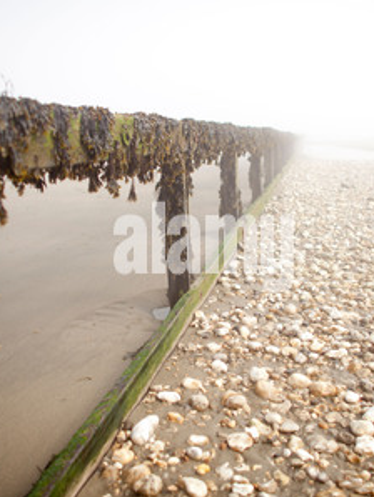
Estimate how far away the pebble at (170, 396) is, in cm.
310.0
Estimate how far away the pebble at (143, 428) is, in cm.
270.7
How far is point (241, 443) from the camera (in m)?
2.682
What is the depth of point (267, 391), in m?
3.230
